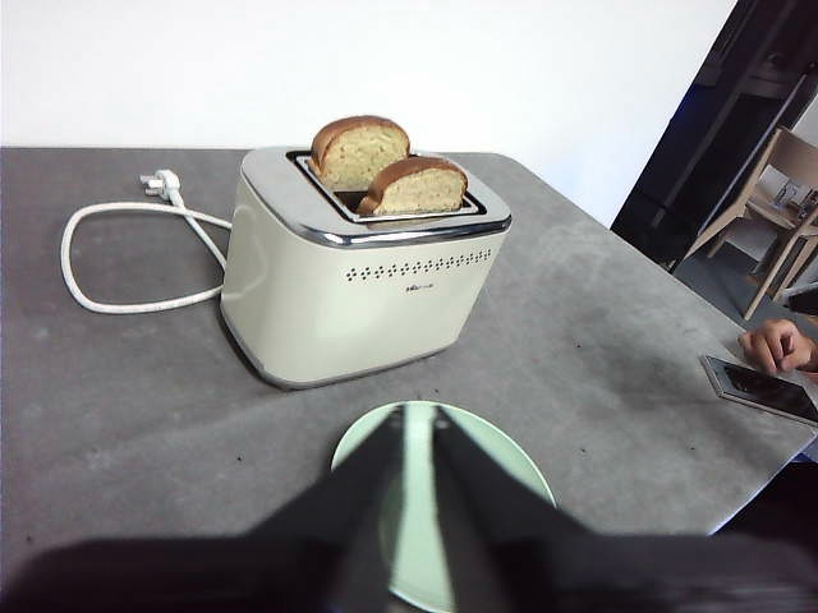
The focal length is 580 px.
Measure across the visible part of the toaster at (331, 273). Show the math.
Physical span ≈ 24.9 cm
Edges: (226, 258), (479, 294)
Span in the image = sqrt((479 - 226)^2 + (294 - 258)^2) = 256 px
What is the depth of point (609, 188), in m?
1.656
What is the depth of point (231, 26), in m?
0.779
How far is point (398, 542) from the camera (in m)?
0.452
